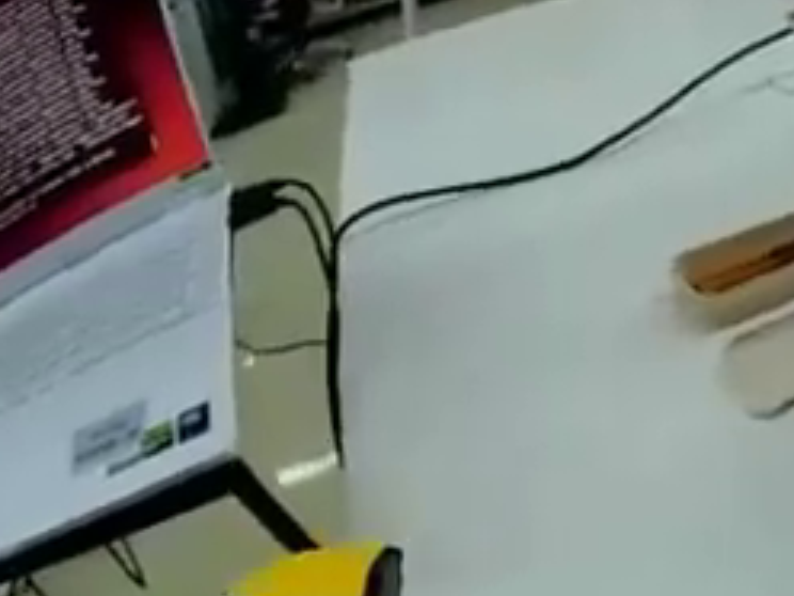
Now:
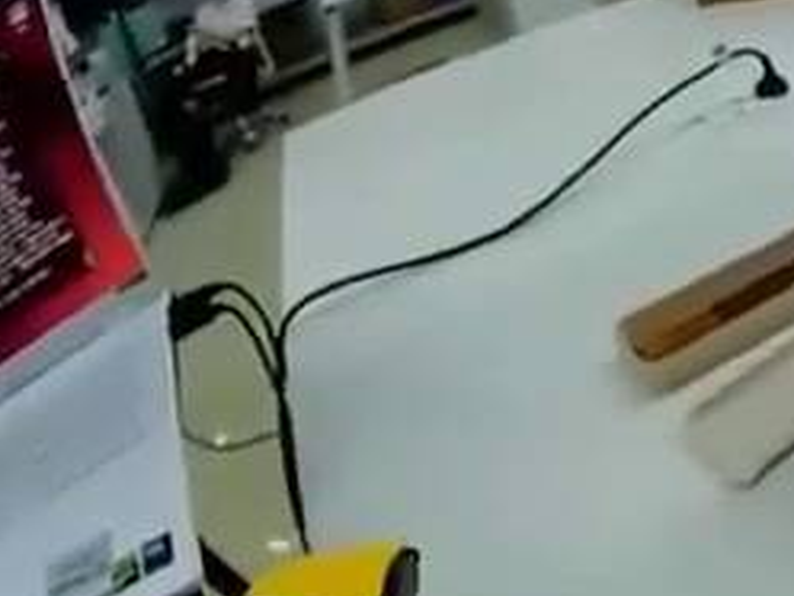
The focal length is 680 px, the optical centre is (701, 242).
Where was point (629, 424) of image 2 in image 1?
[674, 354]
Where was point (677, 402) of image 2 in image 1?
[723, 338]
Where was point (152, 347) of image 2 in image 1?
[209, 232]
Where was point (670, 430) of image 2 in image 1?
[714, 364]
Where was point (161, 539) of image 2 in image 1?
[199, 409]
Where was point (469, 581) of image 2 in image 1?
[498, 489]
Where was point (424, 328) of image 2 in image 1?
[479, 248]
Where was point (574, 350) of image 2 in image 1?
[626, 280]
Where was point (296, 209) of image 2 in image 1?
[359, 129]
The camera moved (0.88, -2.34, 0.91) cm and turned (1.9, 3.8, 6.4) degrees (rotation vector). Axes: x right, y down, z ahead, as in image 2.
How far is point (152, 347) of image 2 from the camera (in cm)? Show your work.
Match in image 1: (209, 232)
Lens distortion: too large to triangulate
Depth ≈ 30.0 cm
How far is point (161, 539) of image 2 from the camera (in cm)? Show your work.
Match in image 1: (199, 409)
Lens distortion: too large to triangulate
Depth ≈ 19.9 cm
